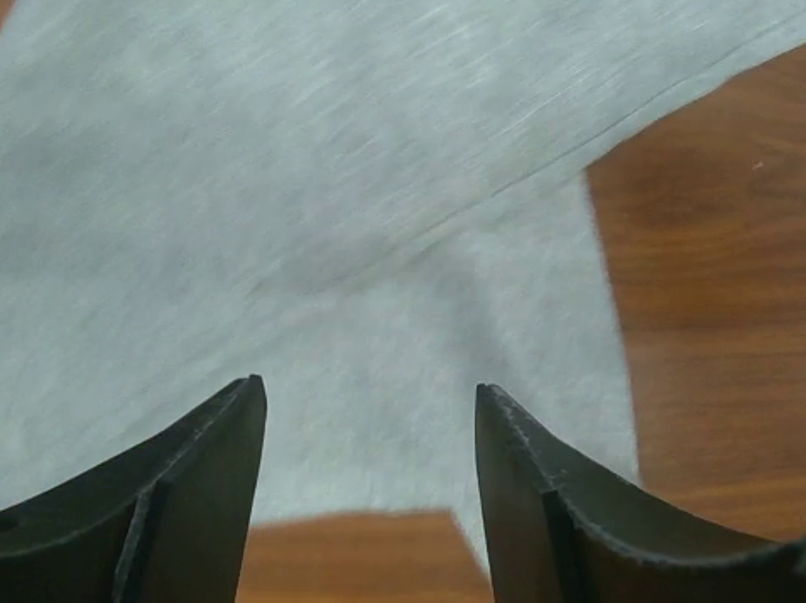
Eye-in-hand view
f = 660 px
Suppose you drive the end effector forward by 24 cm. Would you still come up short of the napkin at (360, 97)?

no

